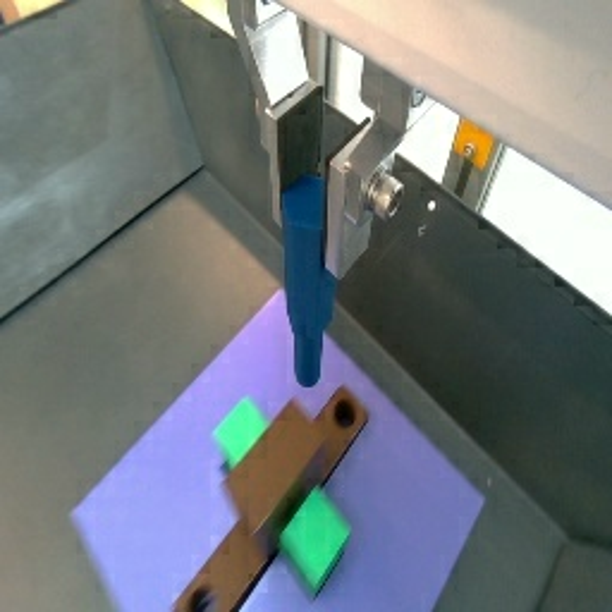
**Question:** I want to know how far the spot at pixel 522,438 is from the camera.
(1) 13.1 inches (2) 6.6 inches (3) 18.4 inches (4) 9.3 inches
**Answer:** (1) 13.1 inches

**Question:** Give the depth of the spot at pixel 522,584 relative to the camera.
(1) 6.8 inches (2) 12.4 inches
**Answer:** (2) 12.4 inches

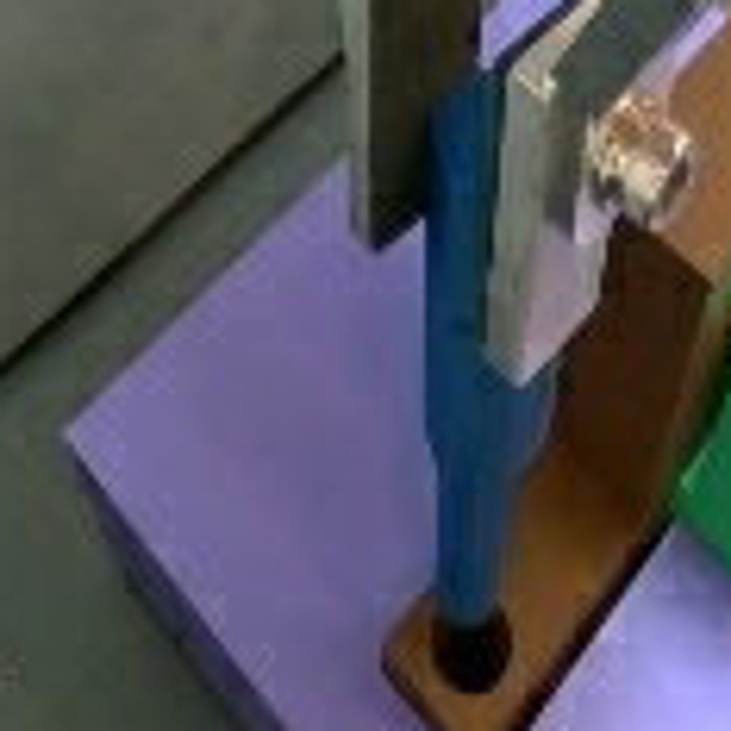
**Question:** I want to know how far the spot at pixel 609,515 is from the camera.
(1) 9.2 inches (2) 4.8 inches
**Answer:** (1) 9.2 inches

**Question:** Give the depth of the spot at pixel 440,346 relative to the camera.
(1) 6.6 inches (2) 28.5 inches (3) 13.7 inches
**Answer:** (1) 6.6 inches

